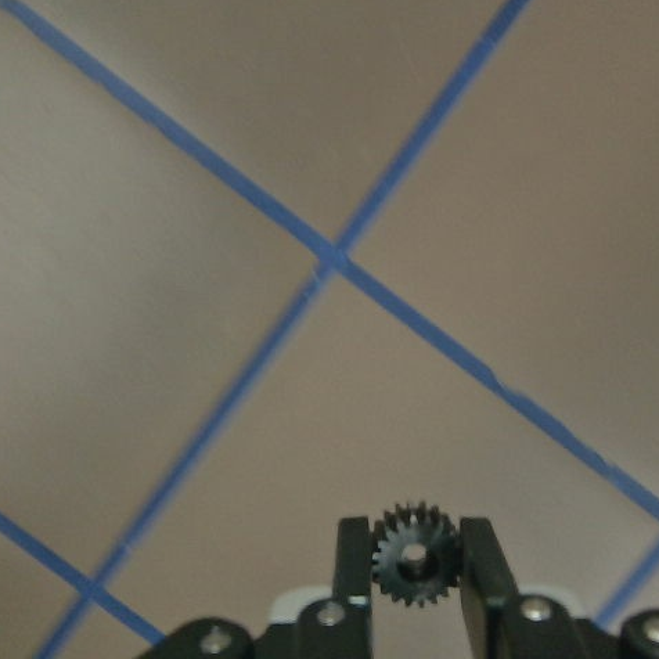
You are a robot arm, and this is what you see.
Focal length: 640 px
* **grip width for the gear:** 0.7 inches
